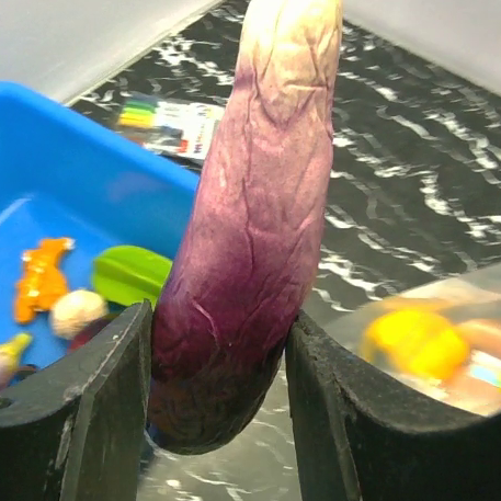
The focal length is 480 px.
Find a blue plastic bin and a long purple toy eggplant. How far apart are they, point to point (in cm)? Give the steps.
Blue plastic bin: at (9, 173), depth ≈ 48.6 cm
Long purple toy eggplant: at (245, 264), depth ≈ 11.2 cm
Offset across the image ≈ 24.4 cm
Depth offset = 48.6 − 11.2 = 37.4 cm
Distance = √(offset across the image² + depth offset²) = √(24.4² + 37.4²) = 44.7 cm
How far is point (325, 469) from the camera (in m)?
0.09
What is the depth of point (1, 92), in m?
0.43
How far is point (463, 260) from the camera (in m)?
0.51
